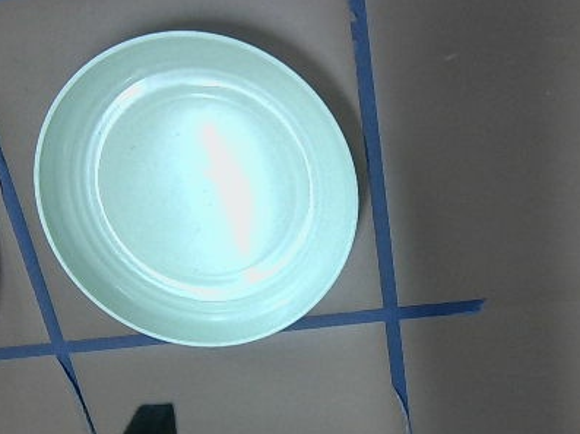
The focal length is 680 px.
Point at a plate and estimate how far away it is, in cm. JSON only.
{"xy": [197, 195], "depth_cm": 42.8}
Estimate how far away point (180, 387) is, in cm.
49.5
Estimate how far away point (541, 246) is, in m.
0.439
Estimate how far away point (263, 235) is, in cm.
43.6
